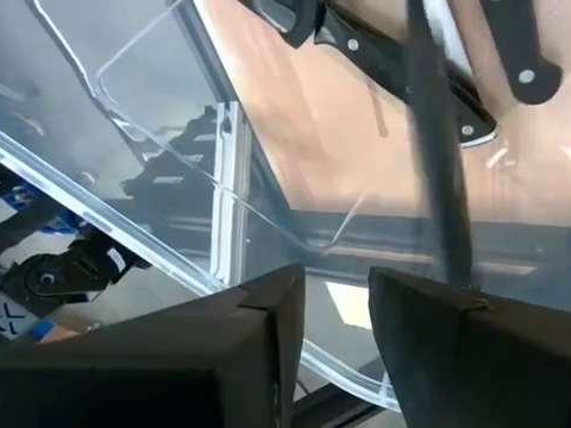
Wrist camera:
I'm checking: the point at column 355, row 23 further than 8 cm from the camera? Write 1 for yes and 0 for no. 1
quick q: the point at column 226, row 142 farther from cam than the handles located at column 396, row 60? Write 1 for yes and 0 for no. 1
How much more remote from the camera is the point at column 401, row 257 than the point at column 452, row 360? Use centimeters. 25.5 cm.
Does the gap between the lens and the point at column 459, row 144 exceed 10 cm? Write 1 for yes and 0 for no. 1
